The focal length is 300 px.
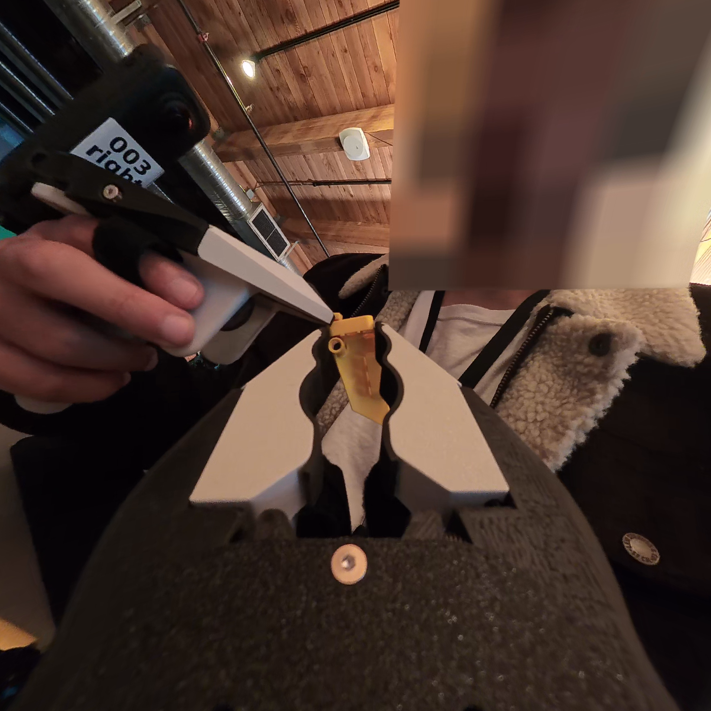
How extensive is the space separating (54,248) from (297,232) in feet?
15.30

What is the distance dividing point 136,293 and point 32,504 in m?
0.24

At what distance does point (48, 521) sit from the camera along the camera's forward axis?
222mm

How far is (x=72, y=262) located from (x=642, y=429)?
30.2cm

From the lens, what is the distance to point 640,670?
0.138ft

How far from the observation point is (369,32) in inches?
85.32

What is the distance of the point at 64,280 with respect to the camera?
0.388 ft

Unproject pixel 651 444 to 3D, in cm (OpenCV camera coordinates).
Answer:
(17.3, 5.2, 17.4)

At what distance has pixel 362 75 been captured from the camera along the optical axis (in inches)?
95.69

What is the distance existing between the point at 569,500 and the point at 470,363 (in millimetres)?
220

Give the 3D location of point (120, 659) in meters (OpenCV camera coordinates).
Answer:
(-0.031, 0.041, 0.040)

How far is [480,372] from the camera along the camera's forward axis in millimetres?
257

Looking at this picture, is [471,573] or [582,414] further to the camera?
[582,414]

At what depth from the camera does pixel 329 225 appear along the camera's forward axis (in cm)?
420.0

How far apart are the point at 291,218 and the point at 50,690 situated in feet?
16.77

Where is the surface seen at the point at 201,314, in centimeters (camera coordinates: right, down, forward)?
(-7.0, -1.9, 13.8)

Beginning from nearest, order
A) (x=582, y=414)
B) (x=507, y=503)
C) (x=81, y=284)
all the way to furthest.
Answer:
1. (x=507, y=503)
2. (x=81, y=284)
3. (x=582, y=414)

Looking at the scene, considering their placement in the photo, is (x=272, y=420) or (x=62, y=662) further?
(x=272, y=420)

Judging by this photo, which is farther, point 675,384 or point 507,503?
point 675,384

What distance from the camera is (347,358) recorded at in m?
0.15

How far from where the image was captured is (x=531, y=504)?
0.205 feet

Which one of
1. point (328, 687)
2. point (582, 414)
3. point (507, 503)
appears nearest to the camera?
point (328, 687)

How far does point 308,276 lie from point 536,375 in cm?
29.6
